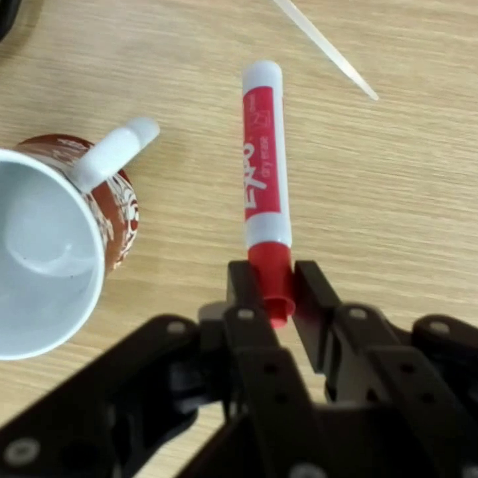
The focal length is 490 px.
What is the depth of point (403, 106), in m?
0.26
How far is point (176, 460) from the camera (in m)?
0.33
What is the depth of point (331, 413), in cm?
9.4
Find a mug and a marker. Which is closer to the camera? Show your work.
Mug: at (6, 252), depth ≈ 28.7 cm
Marker: at (265, 159), depth ≈ 17.9 cm
Depths: 17.9 < 28.7
Answer: marker
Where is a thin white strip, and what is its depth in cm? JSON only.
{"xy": [327, 48], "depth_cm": 25.0}
